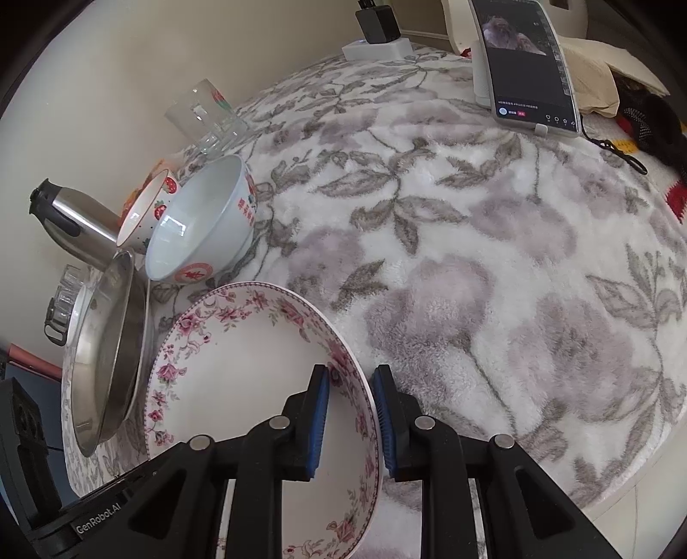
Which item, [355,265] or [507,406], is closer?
[507,406]

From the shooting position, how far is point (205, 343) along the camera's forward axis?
166mm

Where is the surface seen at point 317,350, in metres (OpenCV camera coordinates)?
(-0.015, 0.024, 0.131)

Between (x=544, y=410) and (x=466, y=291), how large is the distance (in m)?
0.071

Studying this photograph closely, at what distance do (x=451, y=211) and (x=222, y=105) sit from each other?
0.343m

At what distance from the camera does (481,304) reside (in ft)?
0.384

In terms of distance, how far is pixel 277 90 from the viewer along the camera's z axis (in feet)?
1.160

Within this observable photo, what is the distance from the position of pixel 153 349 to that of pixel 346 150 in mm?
258

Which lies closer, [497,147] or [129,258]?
[497,147]

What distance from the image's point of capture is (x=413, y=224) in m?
0.146

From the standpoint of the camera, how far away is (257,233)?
19.8 centimetres

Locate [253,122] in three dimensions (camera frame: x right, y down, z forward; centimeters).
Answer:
(-14.4, -27.3, 31.3)

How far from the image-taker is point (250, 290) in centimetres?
14.4

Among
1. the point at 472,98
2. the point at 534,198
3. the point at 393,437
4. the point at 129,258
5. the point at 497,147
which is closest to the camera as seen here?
the point at 393,437

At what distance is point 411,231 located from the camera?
0.476 feet

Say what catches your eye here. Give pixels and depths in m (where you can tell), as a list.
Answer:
- glass (202, 116)
- steel kettle (73, 223)
- strawberry-patterned bowl (148, 215): 0.208 m

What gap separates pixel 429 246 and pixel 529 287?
0.193 feet

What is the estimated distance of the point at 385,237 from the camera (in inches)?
5.90
